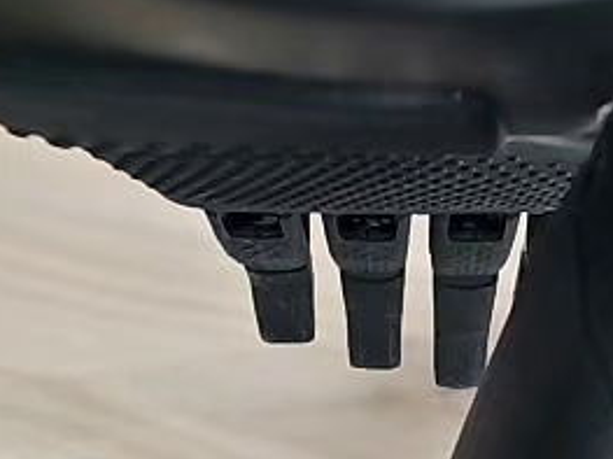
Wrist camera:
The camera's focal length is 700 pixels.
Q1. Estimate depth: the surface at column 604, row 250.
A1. 2.1 inches

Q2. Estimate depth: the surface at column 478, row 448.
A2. 2.5 inches

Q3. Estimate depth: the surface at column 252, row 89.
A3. 2.2 inches

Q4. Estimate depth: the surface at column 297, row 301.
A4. 7.0 inches

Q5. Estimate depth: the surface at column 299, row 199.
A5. 3.9 inches

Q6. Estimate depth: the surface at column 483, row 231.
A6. 4.7 inches

